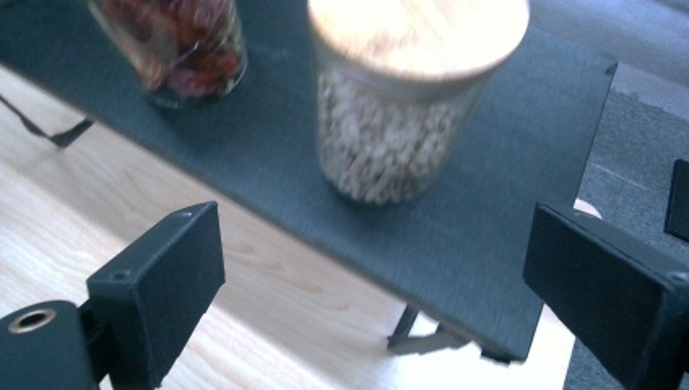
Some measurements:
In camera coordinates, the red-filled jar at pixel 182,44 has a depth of 16.0 centimeters.
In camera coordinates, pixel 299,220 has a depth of 16.8 centimeters.
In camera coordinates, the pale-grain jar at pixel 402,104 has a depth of 11.6 centimeters.
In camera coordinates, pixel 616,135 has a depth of 128.4 centimeters.
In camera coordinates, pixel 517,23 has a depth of 11.4 centimeters.
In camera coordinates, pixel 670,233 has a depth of 110.8 centimeters.
